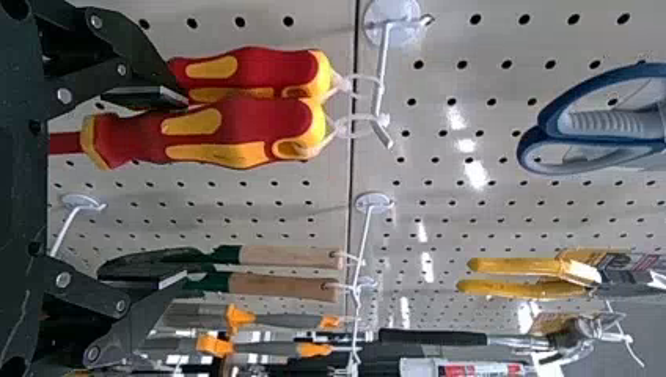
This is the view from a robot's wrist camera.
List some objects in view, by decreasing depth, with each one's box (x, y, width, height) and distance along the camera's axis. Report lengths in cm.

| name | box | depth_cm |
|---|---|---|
| orange and gray handled tool | [159, 303, 183, 32] | 43.5 |
| orange and gray handled tool | [196, 335, 153, 23] | 37.7 |
| white metal pegboard hook | [49, 193, 58, 65] | 33.0 |
| white metal pegboard hook | [346, 192, 48, 183] | 32.9 |
| wooden handled garden tool | [101, 245, 243, 27] | 28.9 |
| yellow handled tool | [457, 280, 130, 20] | 28.6 |
| orange and gray handled tool | [457, 258, 209, 42] | 26.2 |
| yellow handled tool | [468, 258, 134, 28] | 25.7 |
| white metal pegboard hook | [364, 0, 71, 149] | 19.5 |
| orange and gray handled tool | [168, 47, 168, 57] | 14.8 |
| red and yellow screwdriver | [50, 47, 286, 123] | 13.3 |
| orange and gray handled tool | [49, 96, 279, 74] | 13.2 |

